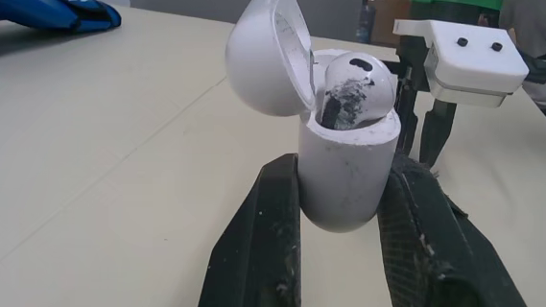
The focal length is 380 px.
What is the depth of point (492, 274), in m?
0.060
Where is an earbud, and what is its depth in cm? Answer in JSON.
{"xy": [359, 94], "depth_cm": 7.1}
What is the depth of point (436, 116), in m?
0.243
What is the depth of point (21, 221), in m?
0.214
